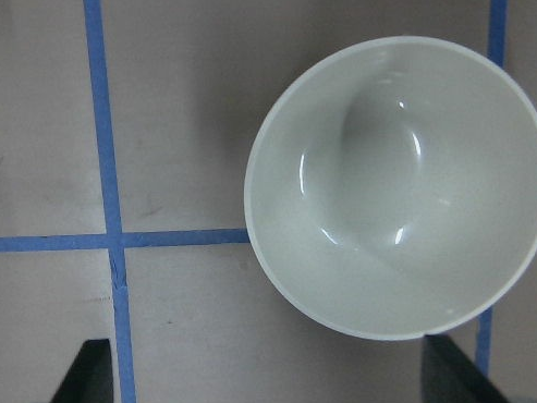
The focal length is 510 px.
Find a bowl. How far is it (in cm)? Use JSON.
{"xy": [399, 174], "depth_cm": 31.6}
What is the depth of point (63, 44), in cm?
30.0
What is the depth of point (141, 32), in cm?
29.8
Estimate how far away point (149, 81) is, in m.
0.304
